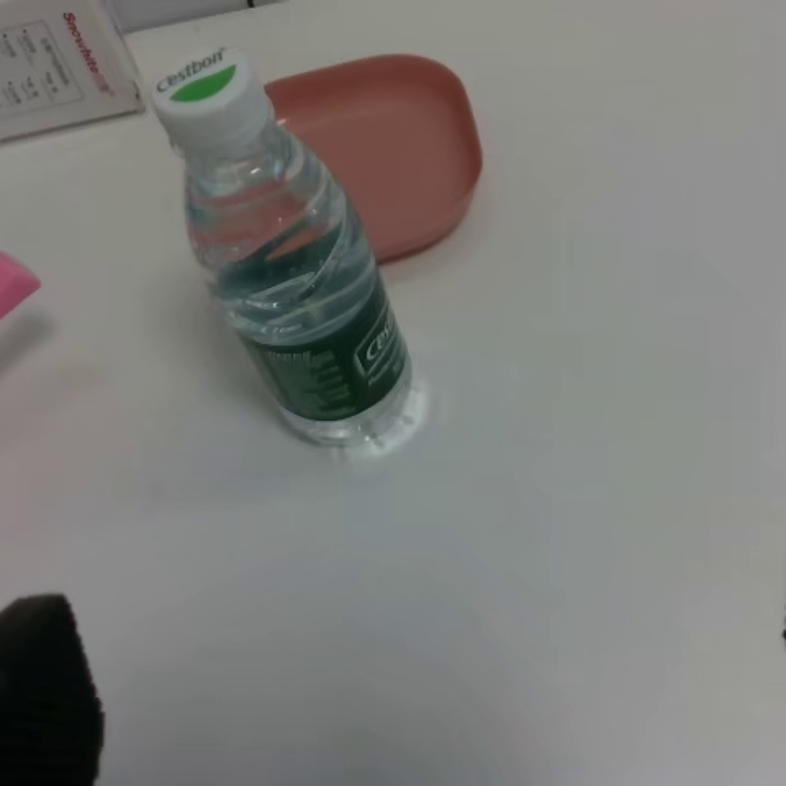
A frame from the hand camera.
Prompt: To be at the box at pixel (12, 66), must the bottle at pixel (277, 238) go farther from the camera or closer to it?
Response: farther

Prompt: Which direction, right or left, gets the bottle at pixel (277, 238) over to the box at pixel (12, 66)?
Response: left

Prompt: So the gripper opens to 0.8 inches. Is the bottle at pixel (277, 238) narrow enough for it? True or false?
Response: False.

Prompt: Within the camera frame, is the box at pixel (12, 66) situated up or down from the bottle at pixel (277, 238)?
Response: up

